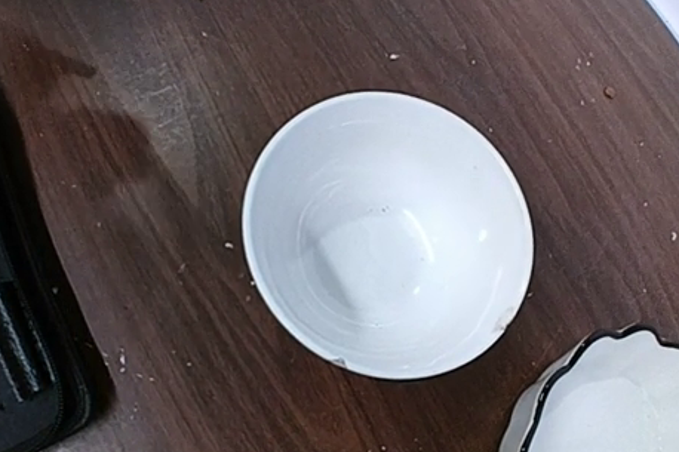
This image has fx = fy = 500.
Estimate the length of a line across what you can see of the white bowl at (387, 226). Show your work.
True span ≈ 11.5 cm
Edge pixels: (253, 168), (521, 302)
Span in pixels = √((521 − 253)² + (302 − 168)²) = 300 px
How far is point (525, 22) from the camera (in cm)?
30.6
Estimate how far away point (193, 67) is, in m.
0.264
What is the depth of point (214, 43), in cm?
26.9
